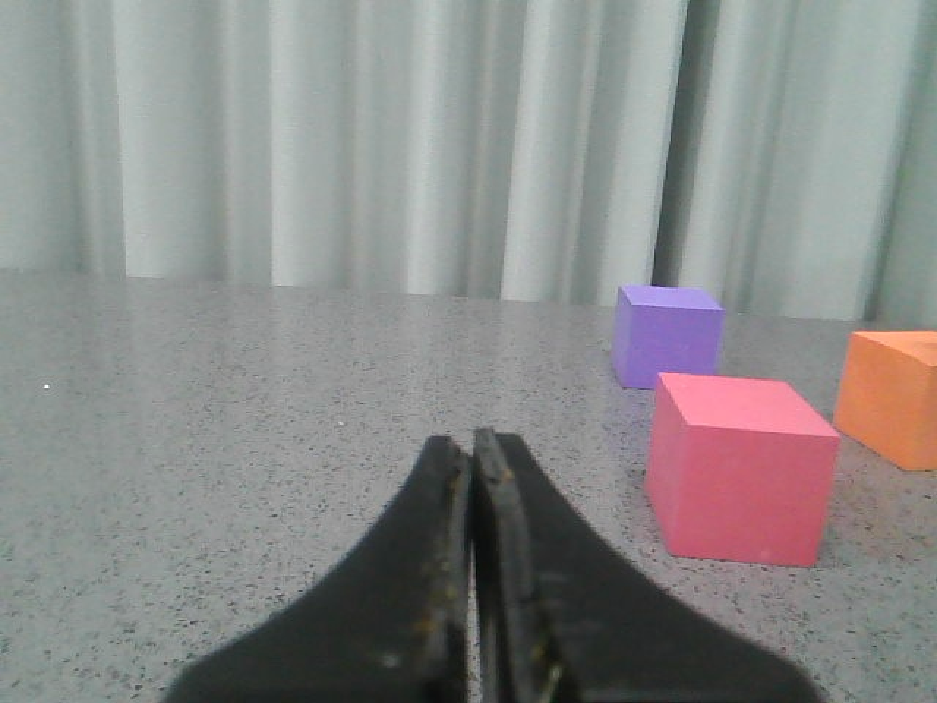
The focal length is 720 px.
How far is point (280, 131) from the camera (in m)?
0.67
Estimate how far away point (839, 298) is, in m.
0.72
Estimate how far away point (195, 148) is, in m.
0.71
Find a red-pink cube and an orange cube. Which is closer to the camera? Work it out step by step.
Red-pink cube: pixel (743, 454), depth: about 28.9 cm
Orange cube: pixel (886, 406), depth: about 40.7 cm
Comparison: 28.9 < 40.7
Answer: red-pink cube
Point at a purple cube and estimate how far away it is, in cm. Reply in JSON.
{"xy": [668, 328], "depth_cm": 47.8}
